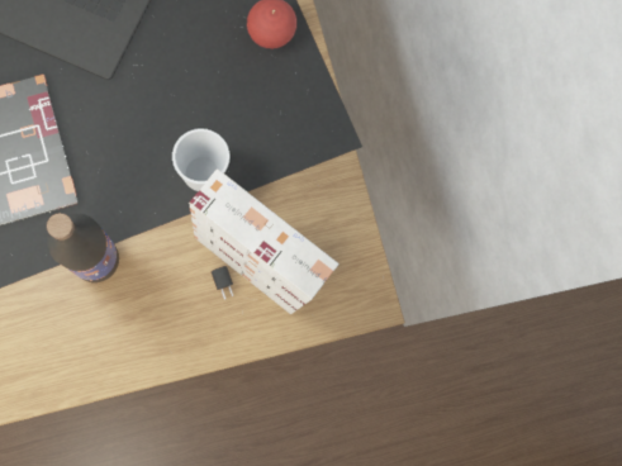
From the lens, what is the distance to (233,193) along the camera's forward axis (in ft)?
3.30

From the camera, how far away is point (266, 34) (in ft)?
4.19

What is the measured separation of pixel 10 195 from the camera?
1.23 meters

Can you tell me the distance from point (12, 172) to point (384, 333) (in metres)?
1.19

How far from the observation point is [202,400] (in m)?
2.07

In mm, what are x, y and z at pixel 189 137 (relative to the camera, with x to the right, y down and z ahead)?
(-184, -145, 1197)

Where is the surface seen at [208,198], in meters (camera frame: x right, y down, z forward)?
(-0.130, -0.044, 1.001)

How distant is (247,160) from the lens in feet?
4.27

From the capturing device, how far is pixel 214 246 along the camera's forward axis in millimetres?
1191

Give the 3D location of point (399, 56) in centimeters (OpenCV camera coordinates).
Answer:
(18.1, -36.2, 165.2)

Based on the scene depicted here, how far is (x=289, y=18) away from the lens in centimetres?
127.9

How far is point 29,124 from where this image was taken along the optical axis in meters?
1.25

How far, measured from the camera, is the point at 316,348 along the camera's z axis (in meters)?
2.13
